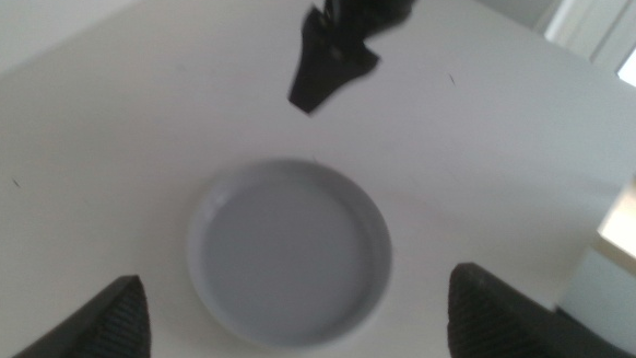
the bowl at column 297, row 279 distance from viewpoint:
46.0 cm
